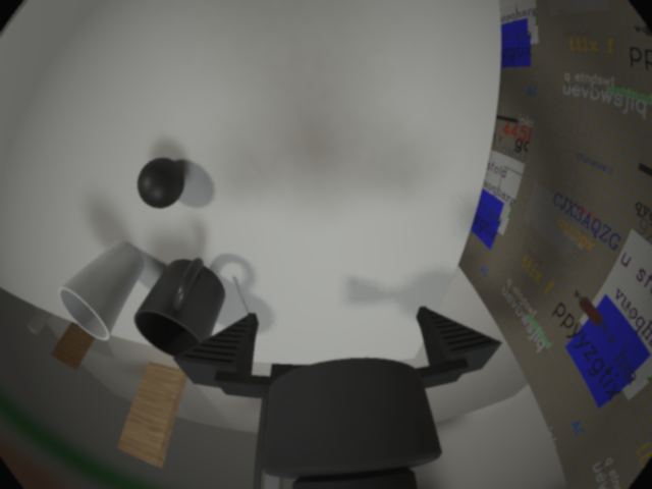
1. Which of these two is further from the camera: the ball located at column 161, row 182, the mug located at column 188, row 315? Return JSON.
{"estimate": "mug"}
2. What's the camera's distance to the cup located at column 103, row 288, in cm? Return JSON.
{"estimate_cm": 15.7}
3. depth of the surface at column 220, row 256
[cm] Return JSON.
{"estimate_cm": 22.9}
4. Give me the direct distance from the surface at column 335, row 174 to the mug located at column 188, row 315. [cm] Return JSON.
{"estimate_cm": 17.5}
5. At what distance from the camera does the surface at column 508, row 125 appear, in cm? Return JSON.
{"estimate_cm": 34.3}
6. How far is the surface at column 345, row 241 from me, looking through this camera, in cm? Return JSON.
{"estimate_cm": 22.4}
